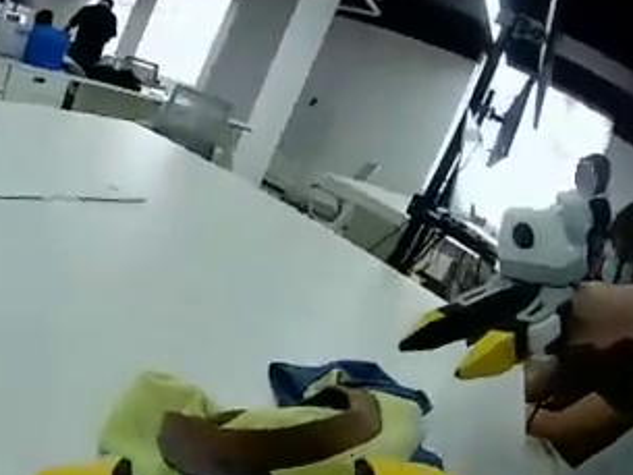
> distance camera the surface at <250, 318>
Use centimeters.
I'd say 39.9 cm.
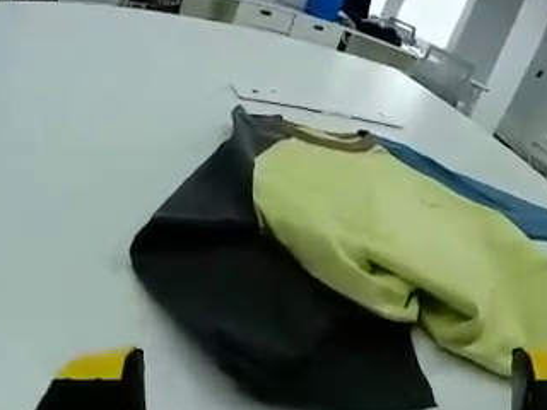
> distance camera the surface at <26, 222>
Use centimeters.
I'd say 19.0 cm.
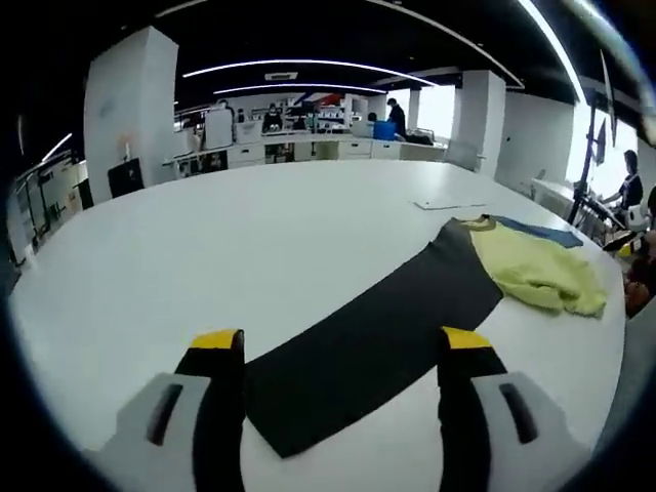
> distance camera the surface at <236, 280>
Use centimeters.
I'd say 24.8 cm.
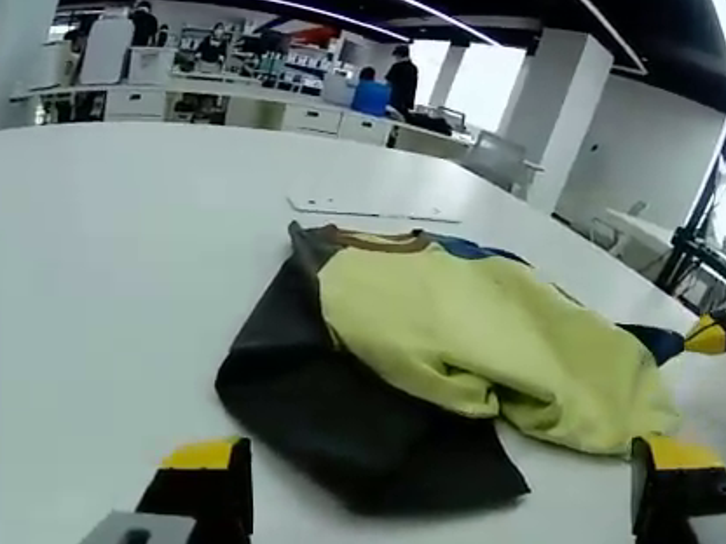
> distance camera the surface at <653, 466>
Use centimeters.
I'd say 6.7 cm.
